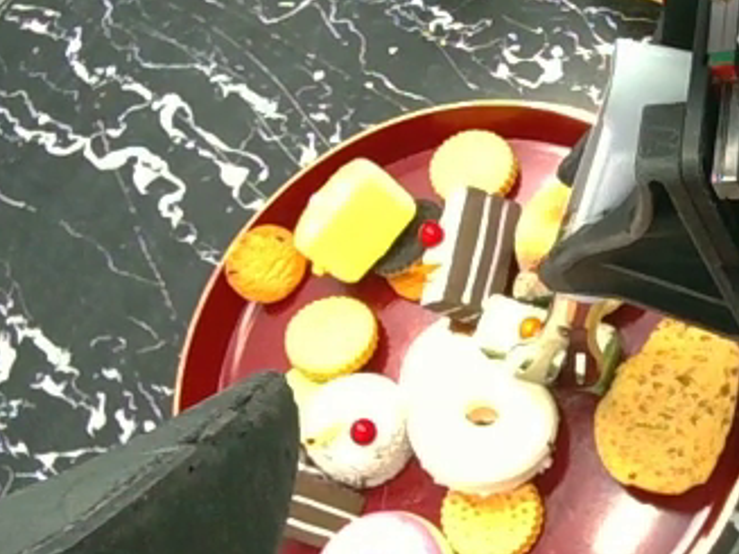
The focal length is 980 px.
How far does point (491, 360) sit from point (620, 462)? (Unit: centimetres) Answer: I'd say 7.9 centimetres.
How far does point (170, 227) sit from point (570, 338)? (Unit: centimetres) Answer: I'd say 27.5 centimetres.
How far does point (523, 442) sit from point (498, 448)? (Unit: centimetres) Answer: I'd say 1.2 centimetres.
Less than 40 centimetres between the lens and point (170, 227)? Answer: no
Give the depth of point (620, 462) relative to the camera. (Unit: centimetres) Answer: Depth: 42.8 centimetres.
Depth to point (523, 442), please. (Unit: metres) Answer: 0.442 metres or so.
